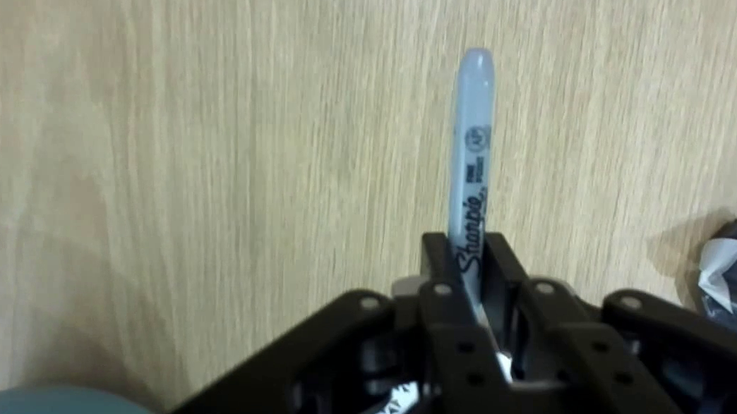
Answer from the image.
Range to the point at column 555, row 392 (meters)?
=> 0.095 m
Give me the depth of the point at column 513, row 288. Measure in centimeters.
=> 13.2 cm
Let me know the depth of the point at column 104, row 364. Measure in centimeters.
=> 27.1 cm
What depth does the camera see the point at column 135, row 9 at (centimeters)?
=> 23.6 cm
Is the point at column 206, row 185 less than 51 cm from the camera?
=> yes
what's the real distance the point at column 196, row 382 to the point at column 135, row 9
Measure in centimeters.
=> 18.9 cm
